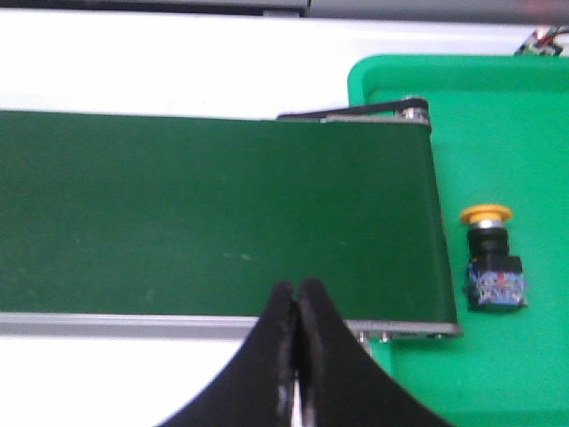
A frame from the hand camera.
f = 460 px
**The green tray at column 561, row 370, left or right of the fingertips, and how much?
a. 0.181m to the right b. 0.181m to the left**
a.

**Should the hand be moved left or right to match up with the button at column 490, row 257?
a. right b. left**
a.

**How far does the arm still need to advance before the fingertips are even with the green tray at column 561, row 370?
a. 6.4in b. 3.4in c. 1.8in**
a.

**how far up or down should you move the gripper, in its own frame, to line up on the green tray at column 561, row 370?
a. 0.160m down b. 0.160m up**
a.

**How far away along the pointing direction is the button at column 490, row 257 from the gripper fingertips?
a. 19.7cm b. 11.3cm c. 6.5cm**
a.

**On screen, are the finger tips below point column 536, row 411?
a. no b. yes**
a.

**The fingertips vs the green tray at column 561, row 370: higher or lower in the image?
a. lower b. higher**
b.

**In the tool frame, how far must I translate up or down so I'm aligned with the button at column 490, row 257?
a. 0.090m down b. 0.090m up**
a.

